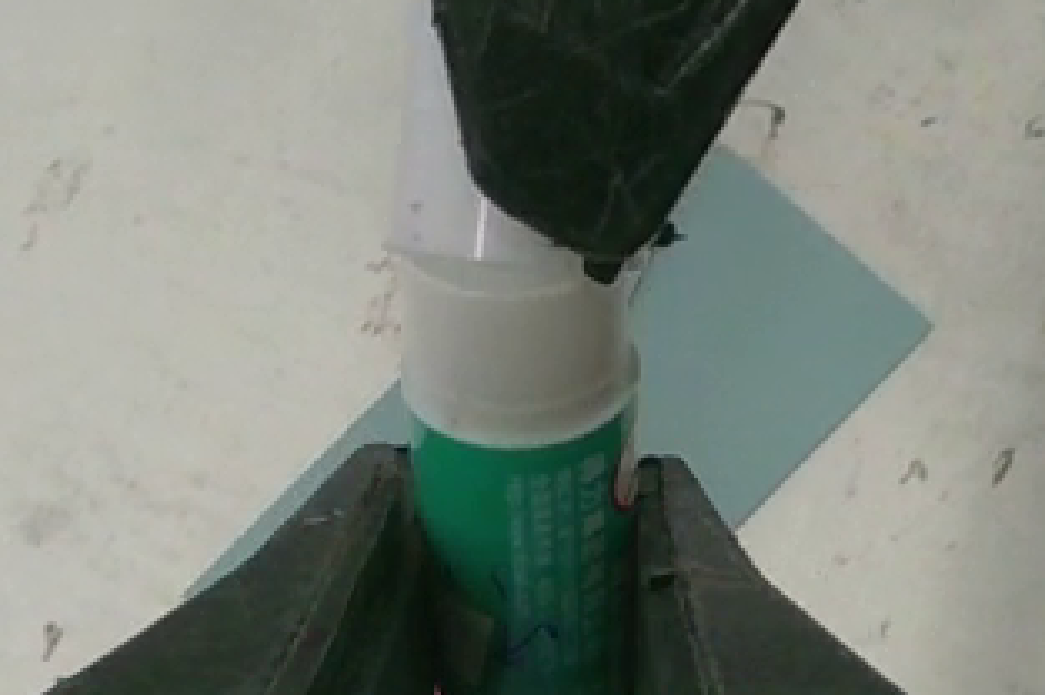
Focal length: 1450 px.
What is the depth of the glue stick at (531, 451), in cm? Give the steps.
Real size: about 1.8 cm
Endpoints: (410, 460), (634, 444)
Apparent size = sqrt((634 - 410)^2 + (460 - 444)^2) = 225 px
Depth = focal length * real size / apparent size = 1450 * 1.8 / 225 = 11.6 cm
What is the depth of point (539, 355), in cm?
10.9
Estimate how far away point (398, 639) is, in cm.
11.3
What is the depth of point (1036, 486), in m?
0.401
